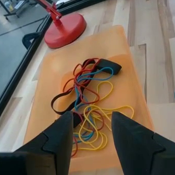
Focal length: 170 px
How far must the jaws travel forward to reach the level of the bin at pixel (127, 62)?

25.2 centimetres along the approach axis.

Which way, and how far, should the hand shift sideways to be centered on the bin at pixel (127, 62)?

9.4 centimetres to the right, roughly.

